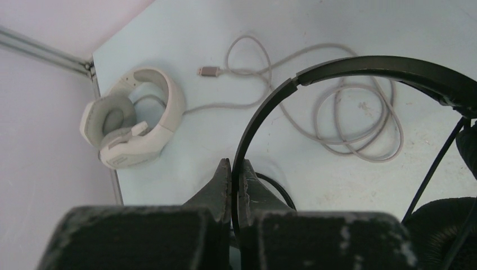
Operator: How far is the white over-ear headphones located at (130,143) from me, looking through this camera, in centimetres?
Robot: 41.6
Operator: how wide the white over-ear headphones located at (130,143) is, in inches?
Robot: 7.1
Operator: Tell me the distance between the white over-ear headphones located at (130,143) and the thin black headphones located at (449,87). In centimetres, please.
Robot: 42.1
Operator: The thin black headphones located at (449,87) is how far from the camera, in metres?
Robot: 0.105
